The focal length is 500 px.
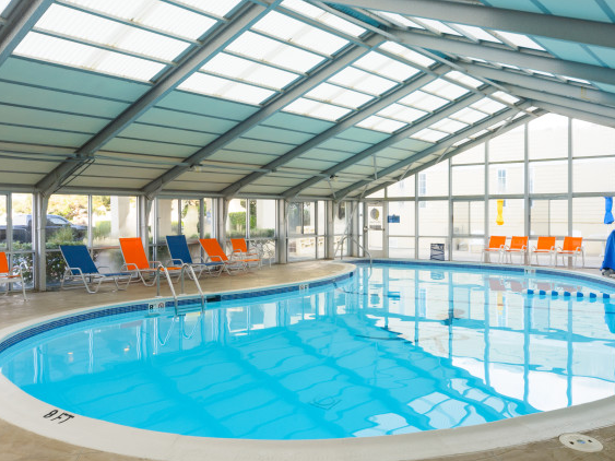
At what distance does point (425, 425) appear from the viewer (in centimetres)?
407

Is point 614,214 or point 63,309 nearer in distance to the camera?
point 63,309

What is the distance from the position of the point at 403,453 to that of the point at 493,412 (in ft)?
6.82

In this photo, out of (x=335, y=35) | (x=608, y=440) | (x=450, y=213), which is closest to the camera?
(x=608, y=440)

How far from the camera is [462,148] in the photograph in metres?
14.8

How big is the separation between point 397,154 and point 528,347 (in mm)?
8769

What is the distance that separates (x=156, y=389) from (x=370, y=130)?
834cm

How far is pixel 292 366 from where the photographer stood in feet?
18.7

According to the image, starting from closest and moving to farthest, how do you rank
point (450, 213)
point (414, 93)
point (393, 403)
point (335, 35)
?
point (393, 403)
point (335, 35)
point (414, 93)
point (450, 213)

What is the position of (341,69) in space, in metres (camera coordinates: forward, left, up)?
(8.27, -0.58, 2.73)

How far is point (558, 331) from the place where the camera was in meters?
7.10

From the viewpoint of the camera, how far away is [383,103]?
399 inches

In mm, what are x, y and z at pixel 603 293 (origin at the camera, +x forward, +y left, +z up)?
(10262, -6257, -1324)

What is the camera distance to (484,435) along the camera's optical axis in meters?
2.78

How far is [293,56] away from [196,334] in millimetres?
4524

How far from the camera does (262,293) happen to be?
9759 millimetres

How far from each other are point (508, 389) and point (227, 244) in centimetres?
973

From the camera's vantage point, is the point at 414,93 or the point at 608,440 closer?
the point at 608,440

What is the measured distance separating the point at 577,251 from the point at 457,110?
4994 millimetres

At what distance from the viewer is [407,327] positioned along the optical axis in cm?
740

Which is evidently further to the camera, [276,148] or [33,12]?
[276,148]

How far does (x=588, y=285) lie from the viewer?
440 inches

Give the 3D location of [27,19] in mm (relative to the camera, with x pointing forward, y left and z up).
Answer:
(5356, 2987, 2267)
